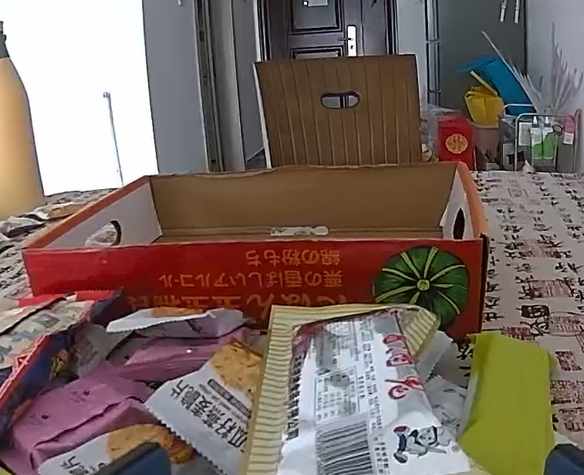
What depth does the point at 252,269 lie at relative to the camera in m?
0.36

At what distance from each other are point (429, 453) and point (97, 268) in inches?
10.76

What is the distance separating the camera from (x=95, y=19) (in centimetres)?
280.0

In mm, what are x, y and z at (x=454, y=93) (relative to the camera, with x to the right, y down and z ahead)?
(874, -809, 3022)

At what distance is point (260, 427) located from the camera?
0.23 meters

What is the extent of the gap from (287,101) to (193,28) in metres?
2.48

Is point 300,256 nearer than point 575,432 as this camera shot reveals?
No

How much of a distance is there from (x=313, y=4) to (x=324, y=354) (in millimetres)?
4891

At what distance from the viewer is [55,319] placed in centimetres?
33.2

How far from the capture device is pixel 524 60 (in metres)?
2.92

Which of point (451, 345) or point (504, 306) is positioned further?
point (504, 306)

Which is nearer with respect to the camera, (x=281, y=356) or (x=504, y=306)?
(x=281, y=356)

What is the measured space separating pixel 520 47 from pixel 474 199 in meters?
2.92

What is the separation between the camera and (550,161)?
1.98 metres

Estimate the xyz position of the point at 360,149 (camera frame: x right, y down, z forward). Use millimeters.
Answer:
(160, -211, 1357)

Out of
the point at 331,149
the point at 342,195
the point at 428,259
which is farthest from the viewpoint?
the point at 331,149

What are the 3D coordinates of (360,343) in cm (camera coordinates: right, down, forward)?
(3.1, 4.9, 26.1)

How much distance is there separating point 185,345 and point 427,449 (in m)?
0.17

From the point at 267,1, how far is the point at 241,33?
61.6cm

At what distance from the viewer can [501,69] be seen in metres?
2.59

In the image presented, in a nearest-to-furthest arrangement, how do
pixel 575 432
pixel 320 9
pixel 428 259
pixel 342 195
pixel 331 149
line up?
pixel 575 432
pixel 428 259
pixel 342 195
pixel 331 149
pixel 320 9

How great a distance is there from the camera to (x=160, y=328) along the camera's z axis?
0.32m

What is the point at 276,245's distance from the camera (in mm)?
346
